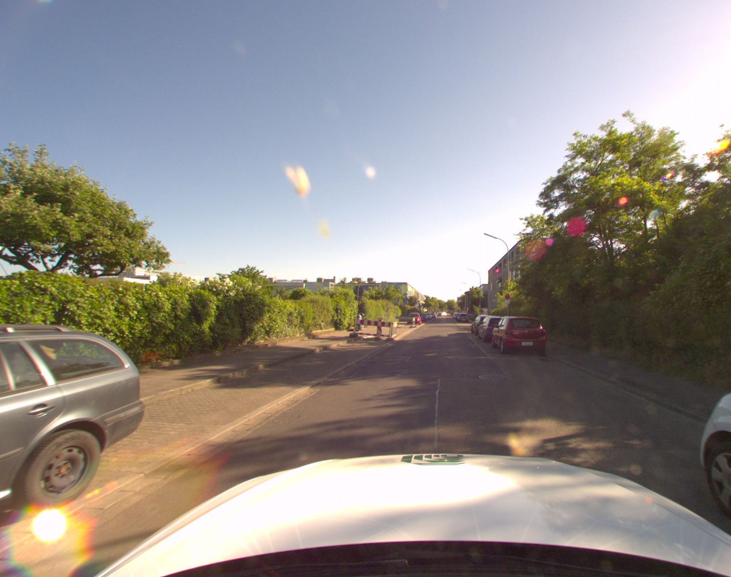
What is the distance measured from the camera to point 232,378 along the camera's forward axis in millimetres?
9312

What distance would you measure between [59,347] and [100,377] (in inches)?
15.6

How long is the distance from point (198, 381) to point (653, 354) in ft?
38.3

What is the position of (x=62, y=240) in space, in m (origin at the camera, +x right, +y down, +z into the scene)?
(-7.00, -1.06, 10.41)

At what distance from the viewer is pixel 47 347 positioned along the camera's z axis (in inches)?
148

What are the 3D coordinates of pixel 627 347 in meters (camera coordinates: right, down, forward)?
(8.63, 1.92, 11.23)

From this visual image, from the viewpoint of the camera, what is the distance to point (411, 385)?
798 cm

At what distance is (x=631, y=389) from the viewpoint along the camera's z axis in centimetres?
722

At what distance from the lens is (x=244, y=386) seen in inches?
334

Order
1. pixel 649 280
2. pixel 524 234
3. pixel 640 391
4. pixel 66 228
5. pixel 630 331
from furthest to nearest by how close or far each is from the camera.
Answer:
1. pixel 524 234
2. pixel 649 280
3. pixel 630 331
4. pixel 66 228
5. pixel 640 391

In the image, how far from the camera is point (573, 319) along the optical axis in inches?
642

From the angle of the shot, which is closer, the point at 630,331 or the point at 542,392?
the point at 542,392

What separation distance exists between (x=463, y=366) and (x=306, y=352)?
5884 millimetres

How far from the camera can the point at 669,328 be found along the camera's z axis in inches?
354

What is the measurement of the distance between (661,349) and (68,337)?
479 inches

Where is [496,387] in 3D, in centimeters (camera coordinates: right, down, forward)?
(276, 205, 752)

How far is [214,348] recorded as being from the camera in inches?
482

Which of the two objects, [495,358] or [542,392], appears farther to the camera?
[495,358]

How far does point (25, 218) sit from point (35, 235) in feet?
1.21

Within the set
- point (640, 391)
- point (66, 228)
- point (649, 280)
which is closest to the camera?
point (640, 391)

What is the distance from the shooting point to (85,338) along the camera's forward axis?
4.10m

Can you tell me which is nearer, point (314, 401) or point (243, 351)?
point (314, 401)

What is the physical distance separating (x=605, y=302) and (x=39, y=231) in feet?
56.1
